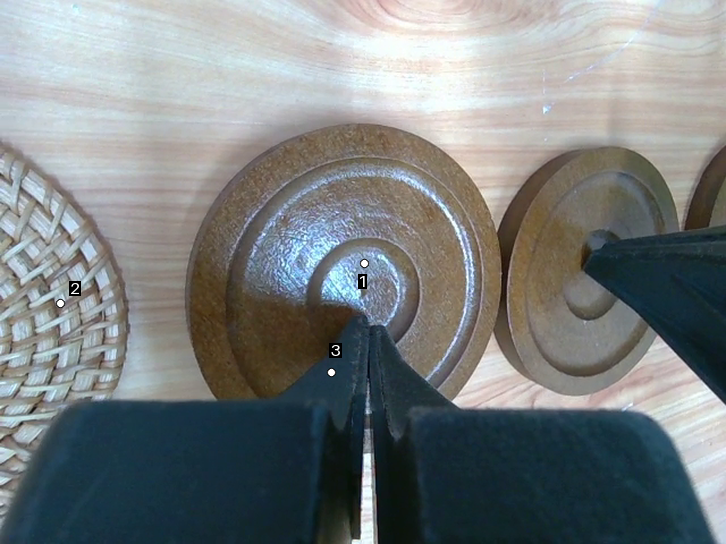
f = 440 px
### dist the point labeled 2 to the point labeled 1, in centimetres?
8.4

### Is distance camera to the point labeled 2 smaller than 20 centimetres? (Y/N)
Y

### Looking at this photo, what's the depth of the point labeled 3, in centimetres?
9.7

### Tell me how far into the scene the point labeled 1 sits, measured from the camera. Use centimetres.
14.4

